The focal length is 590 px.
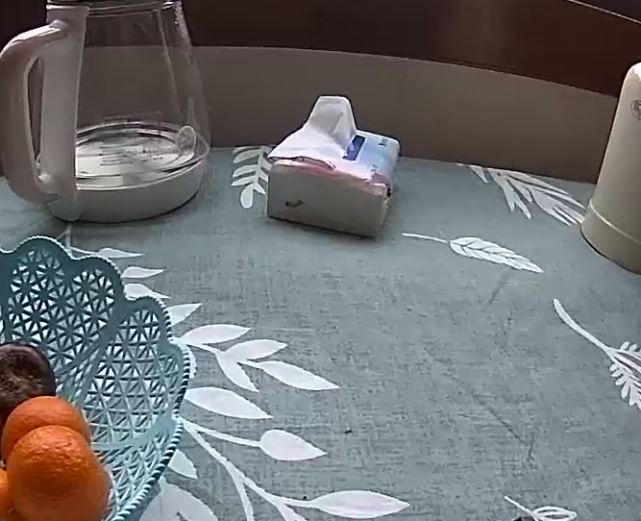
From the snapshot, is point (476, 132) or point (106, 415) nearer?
point (106, 415)

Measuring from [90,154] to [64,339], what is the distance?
219 millimetres

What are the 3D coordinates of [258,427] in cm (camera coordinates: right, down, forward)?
(-2.8, 7.8, 26.9)

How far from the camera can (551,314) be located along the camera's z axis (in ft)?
1.266

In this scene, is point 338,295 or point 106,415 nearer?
point 106,415

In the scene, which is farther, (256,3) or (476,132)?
(476,132)

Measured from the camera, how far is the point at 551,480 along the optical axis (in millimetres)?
258

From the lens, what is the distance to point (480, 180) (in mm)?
599

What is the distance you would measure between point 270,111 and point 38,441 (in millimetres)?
554

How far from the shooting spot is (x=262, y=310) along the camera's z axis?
350 mm

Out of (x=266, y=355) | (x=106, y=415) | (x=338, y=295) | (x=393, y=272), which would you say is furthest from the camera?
(x=393, y=272)

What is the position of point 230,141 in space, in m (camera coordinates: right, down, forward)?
(-0.103, -0.141, 0.681)

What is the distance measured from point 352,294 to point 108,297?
0.515 ft

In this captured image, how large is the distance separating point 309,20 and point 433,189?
248 millimetres

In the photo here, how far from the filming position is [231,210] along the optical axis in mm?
482

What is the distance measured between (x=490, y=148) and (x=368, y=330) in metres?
0.470

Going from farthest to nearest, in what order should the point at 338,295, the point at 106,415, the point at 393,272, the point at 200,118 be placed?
the point at 200,118
the point at 393,272
the point at 338,295
the point at 106,415

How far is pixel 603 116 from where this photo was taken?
0.734m

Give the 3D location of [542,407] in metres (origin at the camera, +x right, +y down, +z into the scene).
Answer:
(0.125, 0.077, 0.306)

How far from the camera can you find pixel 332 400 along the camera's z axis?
0.292m

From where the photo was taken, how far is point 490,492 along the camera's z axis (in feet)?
0.815

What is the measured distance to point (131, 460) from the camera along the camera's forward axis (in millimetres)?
215

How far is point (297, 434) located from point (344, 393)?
0.133ft
